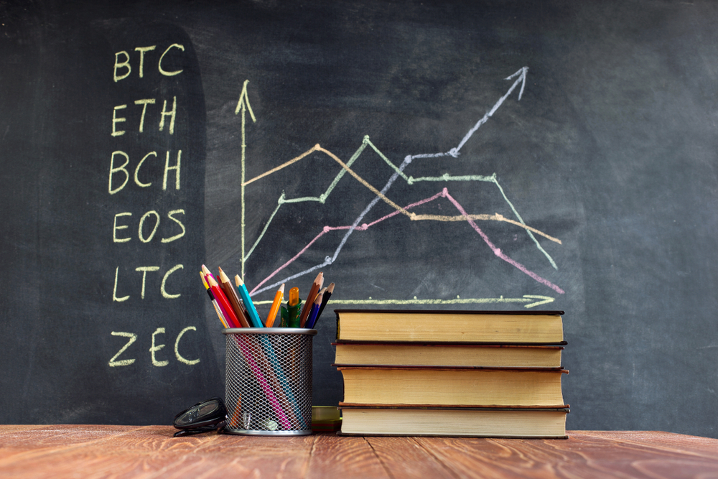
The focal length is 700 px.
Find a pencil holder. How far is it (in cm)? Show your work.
Position in the image: (268, 380)
Opposite edges: (268, 327), (268, 435)
Apparent size = 435 - 327 = 108 px
Physical size: about 9.8 cm
Depth = focal length * physical size / apparent size = 700 * 9.8 / 108 = 63.5 cm
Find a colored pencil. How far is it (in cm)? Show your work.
Position in the image: (232, 299)
Opposite edges: (219, 268), (246, 327)
Apparent size = sqrt((246 - 219)^2 + (327 - 268)^2) = 65 px
Physical size: about 6.0 cm
Depth = focal length * physical size / apparent size = 700 * 6.0 / 65 = 64.6 cm
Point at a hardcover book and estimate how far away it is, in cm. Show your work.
Position in the image: (449, 327)
Opposite edges: (337, 324), (561, 327)
Apparent size = sqrt((561 - 337)^2 + (327 - 324)^2) = 224 px
Physical size: about 20.2 cm
Depth = focal length * physical size / apparent size = 700 * 20.2 / 224 = 63.1 cm
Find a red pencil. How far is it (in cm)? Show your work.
Position in the image: (222, 302)
Opposite edges: (207, 274), (237, 327)
Apparent size = sqrt((237 - 207)^2 + (327 - 274)^2) = 61 px
Physical size: about 5.6 cm
Depth = focal length * physical size / apparent size = 700 * 5.6 / 61 = 64.3 cm
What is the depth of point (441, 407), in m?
0.615
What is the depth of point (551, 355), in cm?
62.6
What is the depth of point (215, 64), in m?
0.832
